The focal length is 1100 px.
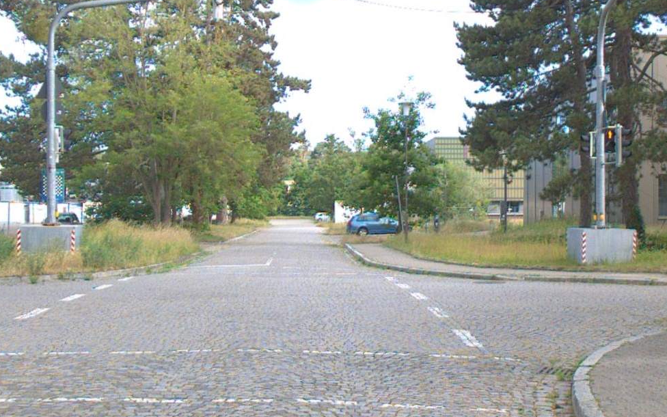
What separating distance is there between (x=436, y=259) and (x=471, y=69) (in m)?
12.3

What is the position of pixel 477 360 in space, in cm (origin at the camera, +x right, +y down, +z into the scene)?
(156, 157, 1194)

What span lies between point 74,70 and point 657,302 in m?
43.5

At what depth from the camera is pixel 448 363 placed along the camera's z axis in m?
11.5

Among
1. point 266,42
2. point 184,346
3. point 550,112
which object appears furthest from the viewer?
point 266,42

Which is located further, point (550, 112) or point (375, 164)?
point (375, 164)

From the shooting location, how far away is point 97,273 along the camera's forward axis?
26070mm

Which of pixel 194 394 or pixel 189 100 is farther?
pixel 189 100

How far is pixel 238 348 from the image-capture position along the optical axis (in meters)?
12.1

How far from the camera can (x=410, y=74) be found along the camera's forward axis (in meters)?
55.6

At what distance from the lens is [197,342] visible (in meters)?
12.8

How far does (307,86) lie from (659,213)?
80.3 feet

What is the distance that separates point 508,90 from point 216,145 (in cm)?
1816

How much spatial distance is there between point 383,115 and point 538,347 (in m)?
42.9

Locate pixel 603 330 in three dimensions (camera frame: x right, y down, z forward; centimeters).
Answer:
(362, 156, 1481)

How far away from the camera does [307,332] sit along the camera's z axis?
13.8 m

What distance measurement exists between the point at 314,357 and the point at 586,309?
23.9ft

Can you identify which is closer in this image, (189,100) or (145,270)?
(145,270)

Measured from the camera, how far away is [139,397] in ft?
29.6

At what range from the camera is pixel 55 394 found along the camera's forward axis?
9281mm

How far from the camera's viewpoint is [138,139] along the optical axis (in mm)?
64549

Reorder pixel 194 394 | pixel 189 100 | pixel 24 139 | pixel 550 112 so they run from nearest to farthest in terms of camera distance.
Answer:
pixel 194 394 < pixel 550 112 < pixel 189 100 < pixel 24 139

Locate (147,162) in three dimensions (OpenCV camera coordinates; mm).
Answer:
(-11438, -2724, 68023)
